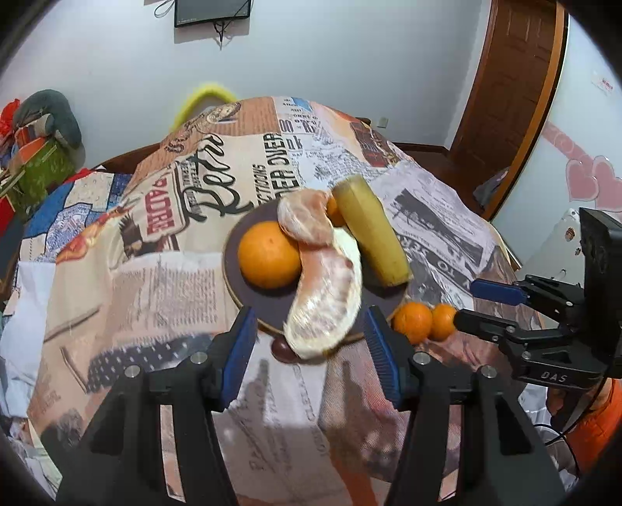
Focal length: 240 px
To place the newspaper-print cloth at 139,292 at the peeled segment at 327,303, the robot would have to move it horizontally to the right in the image.
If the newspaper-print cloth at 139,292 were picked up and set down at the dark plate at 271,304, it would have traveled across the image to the right.
